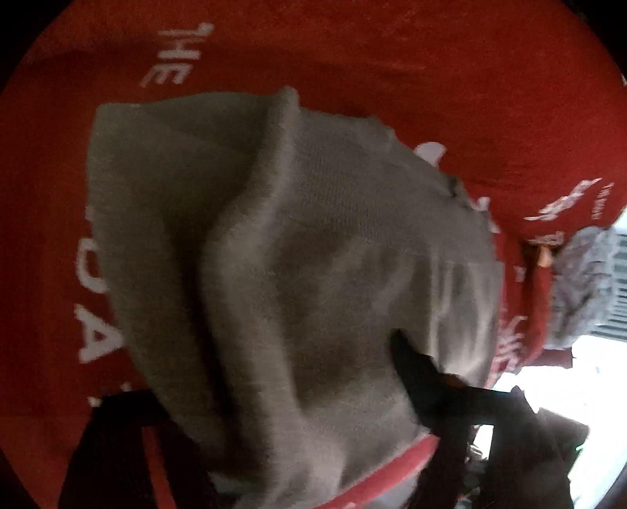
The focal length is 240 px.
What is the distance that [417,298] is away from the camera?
0.523 ft

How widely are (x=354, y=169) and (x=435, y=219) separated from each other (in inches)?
4.03

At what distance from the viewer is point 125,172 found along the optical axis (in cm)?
7.9

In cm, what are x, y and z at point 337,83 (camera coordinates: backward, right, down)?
(-14.2, 1.6, -13.6)

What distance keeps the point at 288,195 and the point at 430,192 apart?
160mm

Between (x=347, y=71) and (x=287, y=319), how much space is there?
0.164m

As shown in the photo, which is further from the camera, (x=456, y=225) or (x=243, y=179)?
(x=456, y=225)

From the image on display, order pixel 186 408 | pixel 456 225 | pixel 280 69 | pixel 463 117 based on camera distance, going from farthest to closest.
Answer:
1. pixel 456 225
2. pixel 463 117
3. pixel 280 69
4. pixel 186 408

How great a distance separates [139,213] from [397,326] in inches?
6.20

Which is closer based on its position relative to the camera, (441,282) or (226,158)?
(226,158)

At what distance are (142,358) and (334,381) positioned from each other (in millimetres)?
94

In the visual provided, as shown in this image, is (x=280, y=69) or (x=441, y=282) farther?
(x=441, y=282)

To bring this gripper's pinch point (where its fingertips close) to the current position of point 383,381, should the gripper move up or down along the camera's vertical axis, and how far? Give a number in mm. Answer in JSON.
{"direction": "down", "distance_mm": 37}

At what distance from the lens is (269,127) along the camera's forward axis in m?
0.111

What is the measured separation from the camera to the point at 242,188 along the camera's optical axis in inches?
4.14

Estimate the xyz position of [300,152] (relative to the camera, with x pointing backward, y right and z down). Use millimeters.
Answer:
(-128, -9, -66)

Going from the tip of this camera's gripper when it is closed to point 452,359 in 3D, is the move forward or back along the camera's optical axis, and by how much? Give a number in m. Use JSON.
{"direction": "forward", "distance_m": 0.066}

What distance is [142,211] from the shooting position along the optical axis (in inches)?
3.26

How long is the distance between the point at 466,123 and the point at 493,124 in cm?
2.8

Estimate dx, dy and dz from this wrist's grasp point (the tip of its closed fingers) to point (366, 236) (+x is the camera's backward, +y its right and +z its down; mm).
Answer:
(-17, 32, -53)

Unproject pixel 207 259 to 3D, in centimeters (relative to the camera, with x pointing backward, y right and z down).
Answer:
(-8.7, -4.2, -0.3)

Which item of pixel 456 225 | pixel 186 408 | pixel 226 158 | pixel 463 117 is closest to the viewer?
pixel 186 408

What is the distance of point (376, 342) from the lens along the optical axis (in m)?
0.137

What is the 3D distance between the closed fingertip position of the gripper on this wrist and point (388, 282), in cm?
5.7

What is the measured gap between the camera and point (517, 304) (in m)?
0.552

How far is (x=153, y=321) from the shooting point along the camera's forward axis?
7.9 cm

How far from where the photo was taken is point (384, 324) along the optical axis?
0.142 metres
